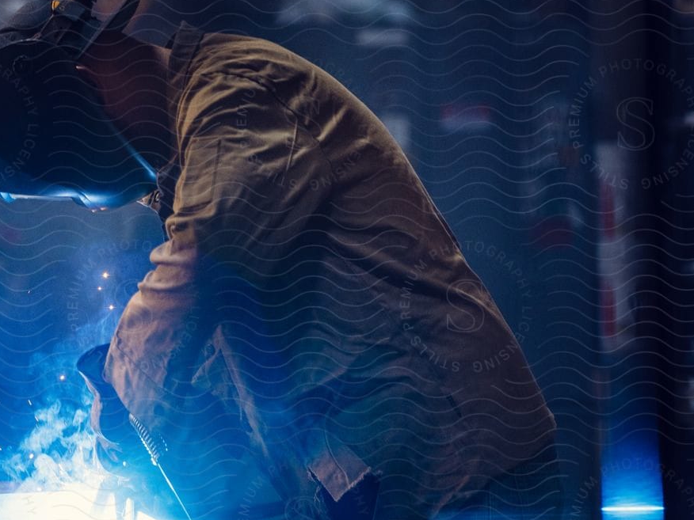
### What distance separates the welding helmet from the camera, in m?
around 2.19 m

